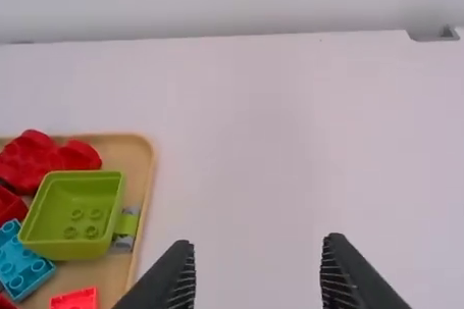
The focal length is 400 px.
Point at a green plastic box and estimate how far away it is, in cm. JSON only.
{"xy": [72, 216], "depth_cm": 31.5}
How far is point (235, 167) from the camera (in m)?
0.381
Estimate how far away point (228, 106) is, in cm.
44.4
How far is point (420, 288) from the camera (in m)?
0.295
